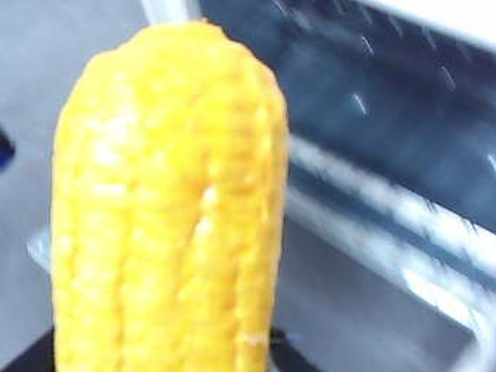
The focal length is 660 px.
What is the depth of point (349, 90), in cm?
49.9
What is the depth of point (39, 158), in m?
0.561
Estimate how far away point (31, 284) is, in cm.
48.9
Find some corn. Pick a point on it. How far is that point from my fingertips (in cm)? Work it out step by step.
Where the fingertips would meet: at (167, 368), depth ≈ 12.3 cm
Corn: at (169, 300), depth ≈ 10.0 cm
Ahead = object depth - fingertip depth = 10.0 - 12.3 = -2.3 cm
Right of the fingertips ≈ 0.0 cm
Down from the fingertips ≈ -1.6 cm
Distance = √(ahead² + right² + down²) = √((-2.3)² + 0.0² + (-1.6)²) = 2.8 cm
